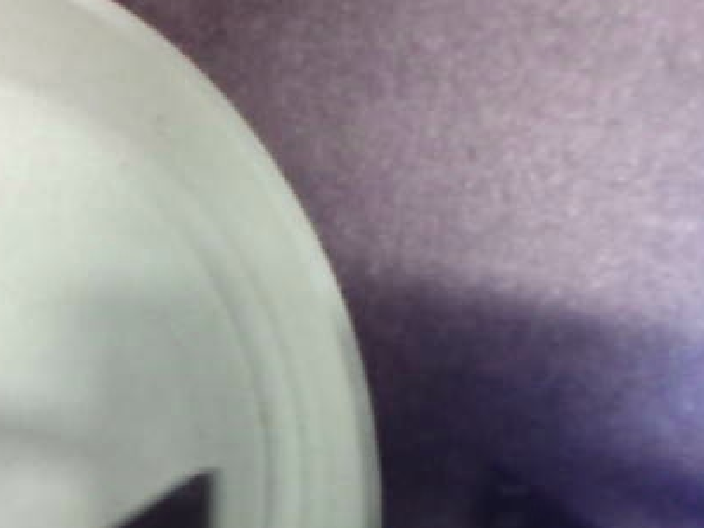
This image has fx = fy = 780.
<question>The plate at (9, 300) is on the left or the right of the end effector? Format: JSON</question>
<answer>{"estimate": "left"}</answer>
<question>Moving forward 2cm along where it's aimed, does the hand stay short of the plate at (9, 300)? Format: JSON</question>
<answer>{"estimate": true}</answer>
